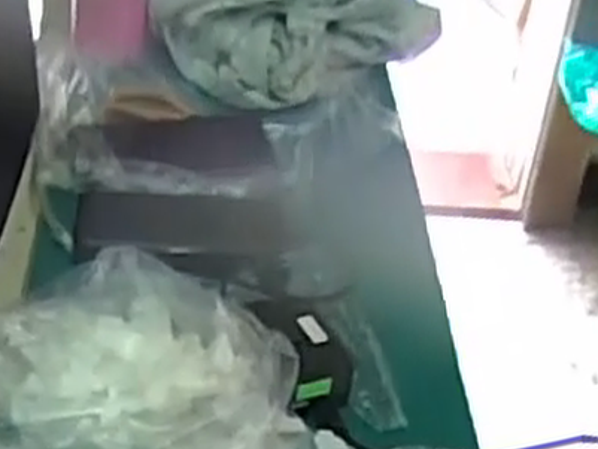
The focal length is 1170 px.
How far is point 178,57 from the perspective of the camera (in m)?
1.021

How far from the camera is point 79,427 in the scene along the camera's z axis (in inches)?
25.62

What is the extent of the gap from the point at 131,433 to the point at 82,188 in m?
0.291

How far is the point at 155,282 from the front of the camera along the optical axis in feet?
2.452

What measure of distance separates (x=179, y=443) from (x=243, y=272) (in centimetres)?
22.0

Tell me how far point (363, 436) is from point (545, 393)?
1.354 metres

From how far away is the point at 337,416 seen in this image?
0.747m

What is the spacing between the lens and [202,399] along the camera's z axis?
671mm

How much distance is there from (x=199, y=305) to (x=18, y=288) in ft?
0.584

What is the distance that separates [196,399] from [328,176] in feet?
0.957

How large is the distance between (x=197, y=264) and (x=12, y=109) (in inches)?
7.14

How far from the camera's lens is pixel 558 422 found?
202.1 cm

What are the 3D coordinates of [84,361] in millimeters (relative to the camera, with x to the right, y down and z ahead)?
(-125, 79, 682)

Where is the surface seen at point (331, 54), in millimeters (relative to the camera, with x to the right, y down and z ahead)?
(31, -162, 1108)

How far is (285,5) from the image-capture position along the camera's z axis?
42.51 inches

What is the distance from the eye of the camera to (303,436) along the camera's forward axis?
0.707 m

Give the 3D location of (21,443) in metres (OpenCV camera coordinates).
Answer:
(-0.152, 0.120, 0.645)

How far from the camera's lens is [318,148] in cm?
90.6
